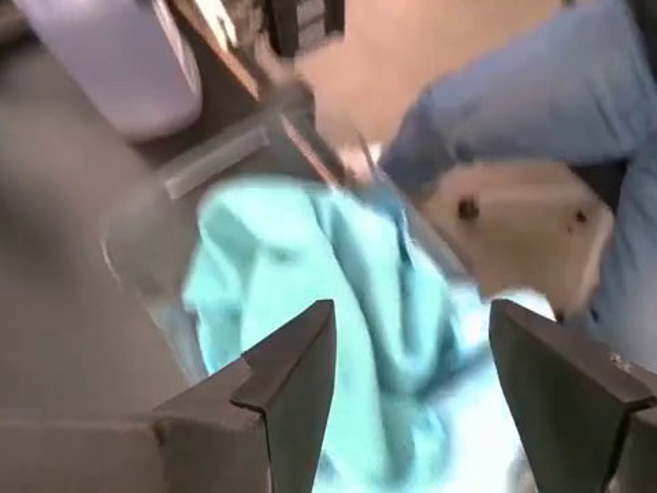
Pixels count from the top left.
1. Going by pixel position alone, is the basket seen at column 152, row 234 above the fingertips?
Yes.
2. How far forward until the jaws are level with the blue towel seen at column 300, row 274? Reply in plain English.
The fingertips would draw level with the blue towel seen at column 300, row 274 after a forward move of 4.6 inches.
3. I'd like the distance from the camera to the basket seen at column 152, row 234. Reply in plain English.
From the lens, the basket seen at column 152, row 234 is about 14.2 inches away.
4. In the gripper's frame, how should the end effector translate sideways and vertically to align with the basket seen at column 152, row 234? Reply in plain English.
In the tool frame, pointing the fingers straight at the basket seen at column 152, row 234 calls for a shift of 7.6 inches left and 2.2 inches down.
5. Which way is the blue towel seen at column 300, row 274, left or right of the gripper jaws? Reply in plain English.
To center on the blue towel seen at column 300, row 274, the arm must translate left.
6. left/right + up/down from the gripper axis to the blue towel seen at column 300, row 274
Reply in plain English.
To line the gripper up with the blue towel seen at column 300, row 274 in its own frame, it should move 1.9 inches left and 1.4 inches down.
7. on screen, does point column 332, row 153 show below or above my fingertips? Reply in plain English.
In the picture, point column 332, row 153 is above the fingertips.
